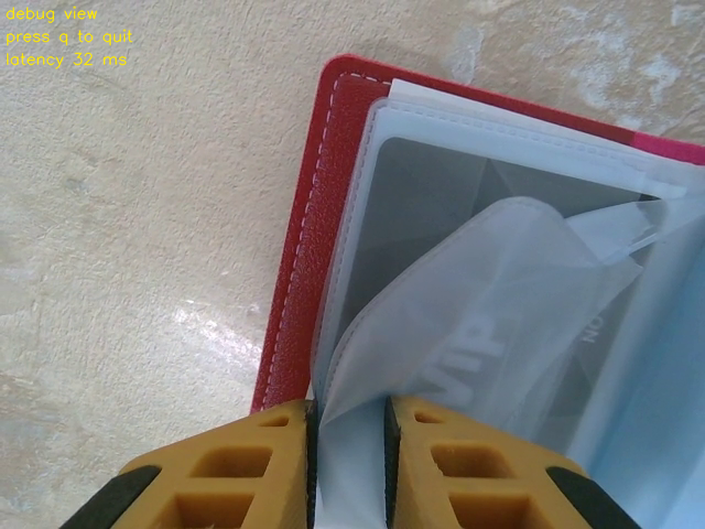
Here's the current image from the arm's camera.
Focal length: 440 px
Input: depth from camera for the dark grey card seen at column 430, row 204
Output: 8.6 cm
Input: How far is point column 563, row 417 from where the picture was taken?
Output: 9.3 cm
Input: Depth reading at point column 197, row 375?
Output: 10.7 cm
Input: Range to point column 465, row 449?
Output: 7.1 cm
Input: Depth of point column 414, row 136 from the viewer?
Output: 8.3 cm
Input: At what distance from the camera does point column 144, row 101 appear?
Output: 9.4 cm
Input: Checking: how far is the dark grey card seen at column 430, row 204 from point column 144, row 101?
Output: 6.5 cm
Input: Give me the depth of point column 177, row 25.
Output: 8.9 cm
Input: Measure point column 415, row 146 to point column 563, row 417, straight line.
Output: 6.6 cm
